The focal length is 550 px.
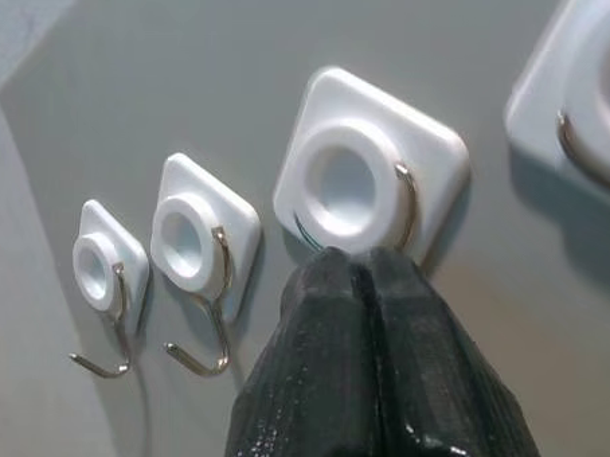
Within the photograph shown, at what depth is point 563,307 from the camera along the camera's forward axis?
0.296 feet

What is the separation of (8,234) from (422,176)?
0.744 feet

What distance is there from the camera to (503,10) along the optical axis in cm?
8.7

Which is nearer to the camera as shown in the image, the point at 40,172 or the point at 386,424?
the point at 386,424

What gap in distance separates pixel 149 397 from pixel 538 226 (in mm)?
154

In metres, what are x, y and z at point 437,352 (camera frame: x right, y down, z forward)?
(0.017, 0.016, 0.067)

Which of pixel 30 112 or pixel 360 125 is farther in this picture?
pixel 30 112

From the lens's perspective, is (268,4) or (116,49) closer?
(268,4)

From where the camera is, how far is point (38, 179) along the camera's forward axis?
0.735 ft

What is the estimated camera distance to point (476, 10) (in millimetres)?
91

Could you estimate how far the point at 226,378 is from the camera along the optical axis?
0.16 metres

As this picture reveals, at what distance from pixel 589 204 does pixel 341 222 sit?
0.05 metres

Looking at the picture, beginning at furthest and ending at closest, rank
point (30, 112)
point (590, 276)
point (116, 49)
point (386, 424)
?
point (30, 112) → point (116, 49) → point (590, 276) → point (386, 424)

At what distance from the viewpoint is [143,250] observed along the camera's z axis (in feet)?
0.59

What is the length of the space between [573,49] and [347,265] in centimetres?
5.0

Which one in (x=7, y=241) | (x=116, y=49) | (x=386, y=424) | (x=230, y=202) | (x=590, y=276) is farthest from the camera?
(x=7, y=241)

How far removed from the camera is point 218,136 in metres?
0.14

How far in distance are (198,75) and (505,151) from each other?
8.4 centimetres

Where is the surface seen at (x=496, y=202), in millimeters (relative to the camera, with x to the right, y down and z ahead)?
(34, -5, 96)

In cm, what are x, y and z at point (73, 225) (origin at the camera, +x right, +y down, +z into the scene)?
(-8.9, -0.1, 21.1)

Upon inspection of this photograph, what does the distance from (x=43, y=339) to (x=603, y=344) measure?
0.801 ft

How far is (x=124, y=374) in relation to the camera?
207 mm

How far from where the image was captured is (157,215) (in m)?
0.16
